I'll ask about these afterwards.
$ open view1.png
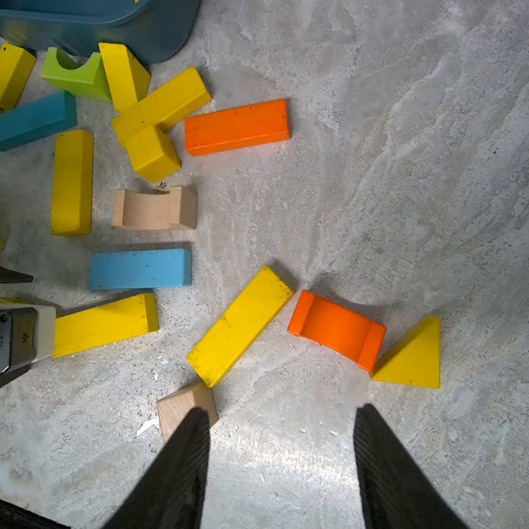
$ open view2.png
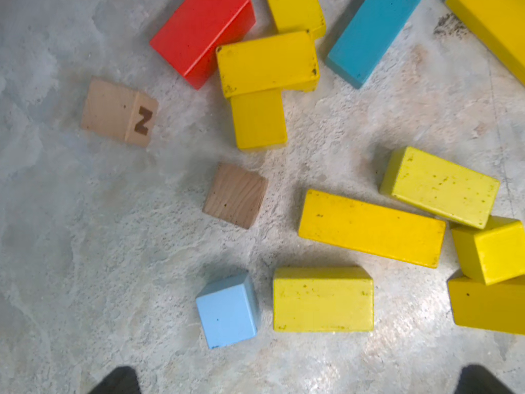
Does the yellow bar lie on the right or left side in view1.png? left
